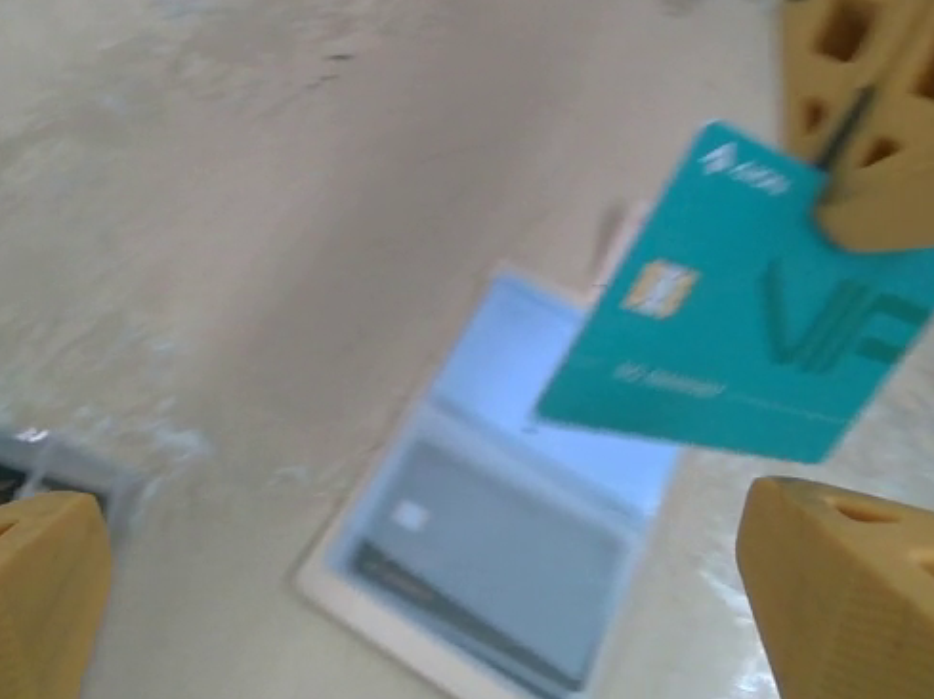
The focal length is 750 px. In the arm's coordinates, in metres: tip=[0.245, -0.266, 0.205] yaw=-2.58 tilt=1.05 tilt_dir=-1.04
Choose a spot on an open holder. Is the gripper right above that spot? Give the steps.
Open holder: pixel (503, 516)
Where the gripper would land: (386, 659)
Offset right in the picture: about 0.041 m
Offset up in the picture: about 0.047 m
Picture right, in the arm's axes = (cos(yaw), sin(yaw)) = (cos(-2.58), sin(-2.58)) = (-0.846, -0.533)
Picture up, in the arm's axes = (-sin(yaw), cos(yaw)) = (0.533, -0.846)
Move = offset right * picture right + offset up * picture up = 0.041 * (-0.846, -0.533) + 0.047 * (0.533, -0.846) = (-0.010, -0.062) m
Target = tip + move = (0.245, -0.266) + (-0.010, -0.062) = (0.235, -0.328) m
Length of the move = sqrt((-0.010)^2 + (-0.062)^2) = 0.063 m
Lined up (within 0.02 m)? 0.063 >= 0.02, so no
